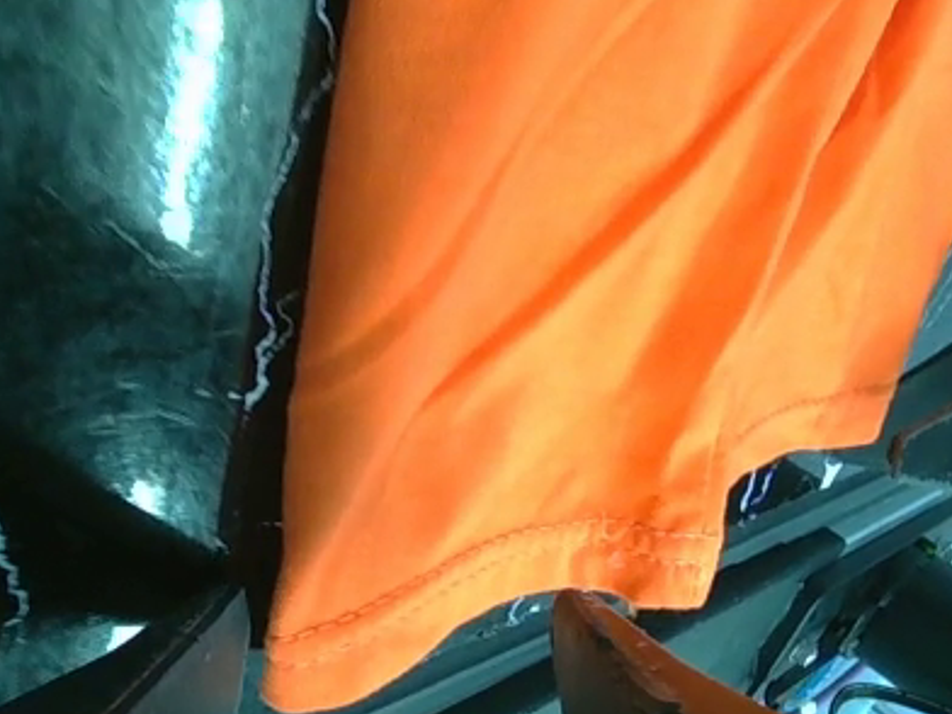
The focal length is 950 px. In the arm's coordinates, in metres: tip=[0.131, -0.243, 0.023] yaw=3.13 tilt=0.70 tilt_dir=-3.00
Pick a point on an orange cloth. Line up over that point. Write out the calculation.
Orange cloth: at (666, 149)
Spot straight below the gripper: (354, 580)
Error right in the image ~ 0.059 m
Error up in the image ~ 0.057 m
Image right, in the arm's axes = (cos(yaw), sin(yaw)) = (cos(3.13), sin(3.13)) = (-1.000, 0.012)
Image up, in the arm's axes = (-sin(yaw), cos(yaw)) = (-0.012, -1.000)
Move = error right * image right + error up * image up = 0.059 * (-1.000, 0.012) + 0.057 * (-0.012, -1.000) = (-0.060, -0.056) m
Goal = tip + move = (0.131, -0.243) + (-0.060, -0.056) = (0.071, -0.299) m
Length of the move = sqrt((-0.060)**2 + (-0.056)**2) = 0.082 m
Lined up already (within 0.02 m)? 0.082 >= 0.02, so no
